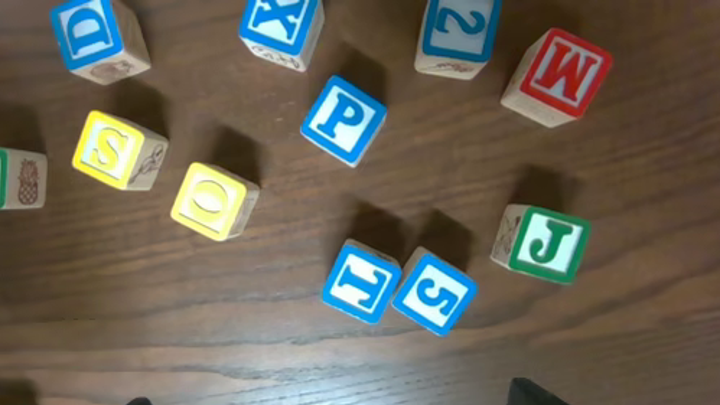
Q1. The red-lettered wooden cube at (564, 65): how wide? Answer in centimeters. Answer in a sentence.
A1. The breadth of the red-lettered wooden cube at (564, 65) is about 3.4cm.

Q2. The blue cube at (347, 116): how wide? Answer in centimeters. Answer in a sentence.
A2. The breadth of the blue cube at (347, 116) is about 3.0cm.

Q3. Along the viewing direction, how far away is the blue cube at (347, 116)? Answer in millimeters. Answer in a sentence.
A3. From where the picture was taken, the blue cube at (347, 116) is about 210mm away.

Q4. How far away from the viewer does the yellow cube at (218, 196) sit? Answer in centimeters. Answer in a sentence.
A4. The yellow cube at (218, 196) appears at a camera distance of 22.2cm.

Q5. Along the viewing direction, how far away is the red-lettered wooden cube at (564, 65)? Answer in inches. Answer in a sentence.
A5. The camera is separated from the red-lettered wooden cube at (564, 65) by 7.8in.

